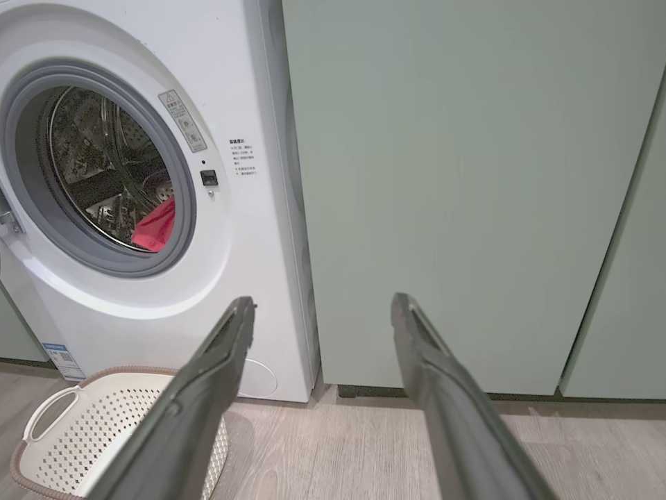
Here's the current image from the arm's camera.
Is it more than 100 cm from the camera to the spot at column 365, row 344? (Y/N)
N.
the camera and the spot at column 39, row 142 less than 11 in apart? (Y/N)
N.
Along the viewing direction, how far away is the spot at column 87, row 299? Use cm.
61.8 cm.
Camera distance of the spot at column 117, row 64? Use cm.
41.4 cm.
